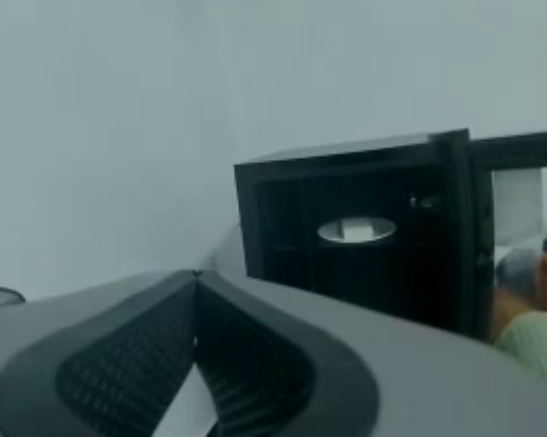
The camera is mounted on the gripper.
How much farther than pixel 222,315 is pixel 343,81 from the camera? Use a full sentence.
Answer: Subtracting the depth of pixel 222,315 from that of pixel 343,81 gives 0.80 m.
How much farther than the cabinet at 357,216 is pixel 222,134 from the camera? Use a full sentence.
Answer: Subtracting the depth of the cabinet at 357,216 from that of pixel 222,134 gives 0.36 m.
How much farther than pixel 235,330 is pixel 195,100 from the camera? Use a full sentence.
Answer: Subtracting the depth of pixel 235,330 from that of pixel 195,100 gives 0.92 m.
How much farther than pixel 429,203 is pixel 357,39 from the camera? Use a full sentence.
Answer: Subtracting the depth of pixel 429,203 from that of pixel 357,39 gives 0.32 m.
